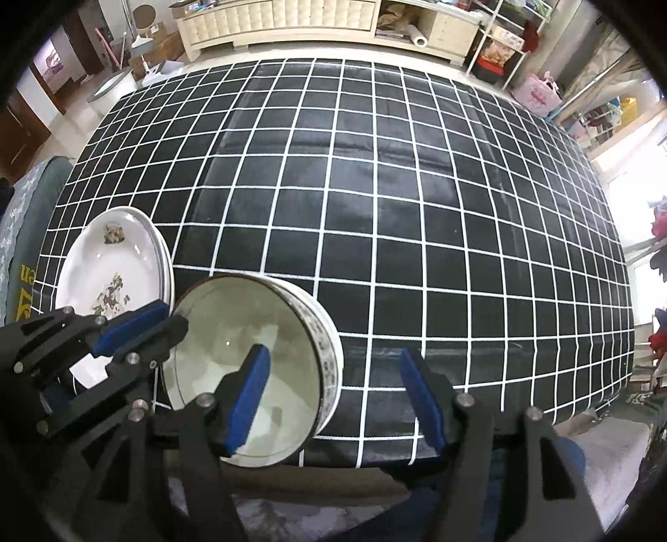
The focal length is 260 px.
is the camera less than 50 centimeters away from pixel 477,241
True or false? true
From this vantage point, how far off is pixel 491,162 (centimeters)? 28 centimeters
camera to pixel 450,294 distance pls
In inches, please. 9 inches
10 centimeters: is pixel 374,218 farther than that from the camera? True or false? true
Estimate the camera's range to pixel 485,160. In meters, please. 0.28 meters
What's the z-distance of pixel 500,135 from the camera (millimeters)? 300 millimeters
